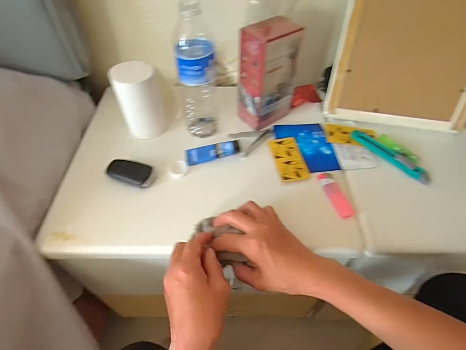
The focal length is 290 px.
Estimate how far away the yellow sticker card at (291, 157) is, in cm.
50.5
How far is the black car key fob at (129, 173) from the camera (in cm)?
47.4
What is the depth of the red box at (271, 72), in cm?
51.3
